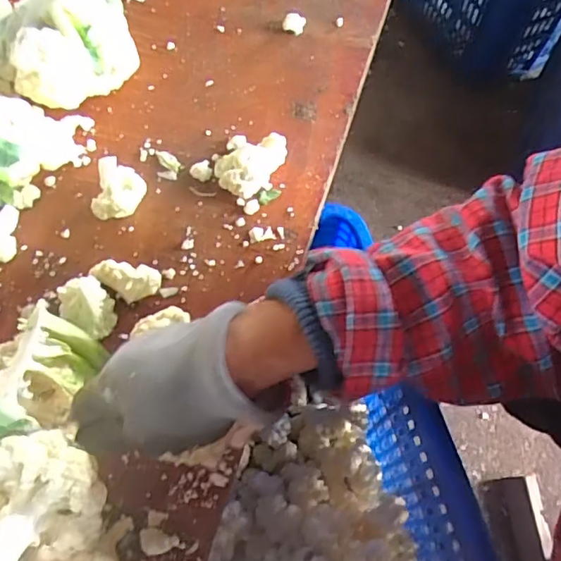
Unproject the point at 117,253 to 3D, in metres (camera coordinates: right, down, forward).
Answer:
(-0.142, -0.024, 0.471)

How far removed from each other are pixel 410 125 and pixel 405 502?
2.842 feet

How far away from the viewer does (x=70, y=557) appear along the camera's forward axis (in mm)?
275

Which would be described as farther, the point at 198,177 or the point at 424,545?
the point at 424,545

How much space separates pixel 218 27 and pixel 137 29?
3.37 inches

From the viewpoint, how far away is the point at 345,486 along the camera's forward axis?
0.669 meters

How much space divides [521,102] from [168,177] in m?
0.974

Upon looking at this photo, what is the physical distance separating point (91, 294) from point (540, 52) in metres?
1.045

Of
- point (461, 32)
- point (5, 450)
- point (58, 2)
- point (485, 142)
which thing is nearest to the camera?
point (5, 450)

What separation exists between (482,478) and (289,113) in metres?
0.563

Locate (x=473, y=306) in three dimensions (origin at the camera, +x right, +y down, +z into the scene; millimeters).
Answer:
(108, 15, 303)

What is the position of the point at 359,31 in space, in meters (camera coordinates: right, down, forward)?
(0.086, -0.269, 0.585)

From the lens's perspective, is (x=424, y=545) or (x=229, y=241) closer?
(x=229, y=241)

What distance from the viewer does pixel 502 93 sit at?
1.151m

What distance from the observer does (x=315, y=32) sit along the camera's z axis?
59.0cm

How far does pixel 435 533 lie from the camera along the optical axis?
1.781 ft

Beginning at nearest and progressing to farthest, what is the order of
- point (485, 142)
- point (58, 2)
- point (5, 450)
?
1. point (5, 450)
2. point (58, 2)
3. point (485, 142)

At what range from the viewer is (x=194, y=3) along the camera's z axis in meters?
0.595

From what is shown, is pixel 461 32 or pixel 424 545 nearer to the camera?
pixel 424 545

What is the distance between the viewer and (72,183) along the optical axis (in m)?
0.502

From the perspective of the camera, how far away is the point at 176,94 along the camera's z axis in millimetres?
544

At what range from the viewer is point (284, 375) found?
0.296 metres

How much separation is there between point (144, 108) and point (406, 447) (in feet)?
1.447
